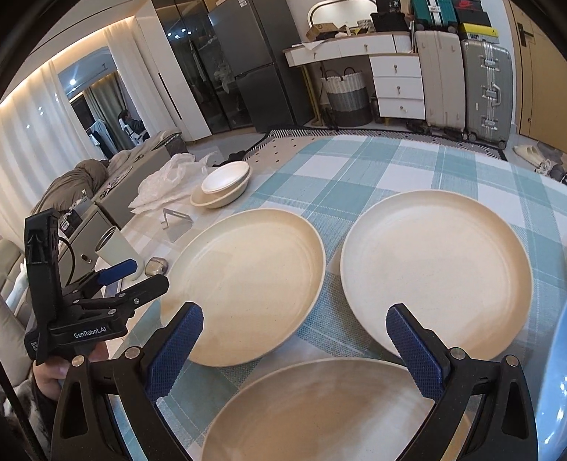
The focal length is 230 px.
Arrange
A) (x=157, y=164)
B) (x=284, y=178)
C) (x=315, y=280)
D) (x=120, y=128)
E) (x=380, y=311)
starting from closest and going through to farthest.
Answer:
(x=380, y=311)
(x=315, y=280)
(x=284, y=178)
(x=157, y=164)
(x=120, y=128)

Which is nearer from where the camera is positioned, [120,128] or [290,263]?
[290,263]

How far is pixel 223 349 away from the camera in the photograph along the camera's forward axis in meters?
0.211

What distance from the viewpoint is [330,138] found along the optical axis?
49.9 centimetres

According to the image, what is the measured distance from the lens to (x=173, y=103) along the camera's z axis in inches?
109.77

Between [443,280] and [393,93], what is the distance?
174.2 cm

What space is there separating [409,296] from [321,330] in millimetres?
92

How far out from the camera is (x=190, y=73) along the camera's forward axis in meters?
2.301

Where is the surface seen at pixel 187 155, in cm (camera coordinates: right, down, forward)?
(-38.0, -30.0, 80.4)

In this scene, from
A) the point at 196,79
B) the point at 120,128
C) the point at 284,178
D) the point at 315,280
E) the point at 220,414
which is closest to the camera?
the point at 220,414

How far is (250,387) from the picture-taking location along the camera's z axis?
146 mm

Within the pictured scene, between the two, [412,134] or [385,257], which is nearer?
[385,257]

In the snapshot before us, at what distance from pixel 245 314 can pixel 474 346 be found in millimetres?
242

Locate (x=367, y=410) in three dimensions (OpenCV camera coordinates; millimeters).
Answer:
(62, 136, 122)

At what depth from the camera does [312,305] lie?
0.189 metres

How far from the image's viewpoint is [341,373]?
5.68 inches

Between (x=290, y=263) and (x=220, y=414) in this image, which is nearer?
(x=220, y=414)

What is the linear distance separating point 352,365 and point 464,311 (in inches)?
4.88

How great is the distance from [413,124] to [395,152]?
1502 millimetres

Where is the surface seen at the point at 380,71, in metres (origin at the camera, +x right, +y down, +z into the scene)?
(0.703, -1.209, 1.273)

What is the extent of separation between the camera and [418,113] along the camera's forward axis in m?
1.336

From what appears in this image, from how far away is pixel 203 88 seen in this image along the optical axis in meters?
2.408

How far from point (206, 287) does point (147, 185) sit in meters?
0.773
